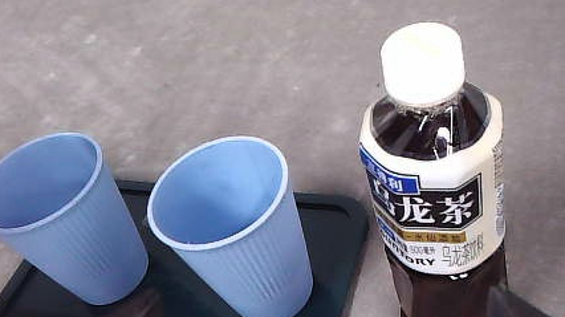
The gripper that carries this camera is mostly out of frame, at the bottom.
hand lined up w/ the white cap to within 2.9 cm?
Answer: no
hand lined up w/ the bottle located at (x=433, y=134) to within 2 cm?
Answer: no
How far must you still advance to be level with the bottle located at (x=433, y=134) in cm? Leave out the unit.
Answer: 11.6
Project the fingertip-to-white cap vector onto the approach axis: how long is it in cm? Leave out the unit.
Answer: 11.7
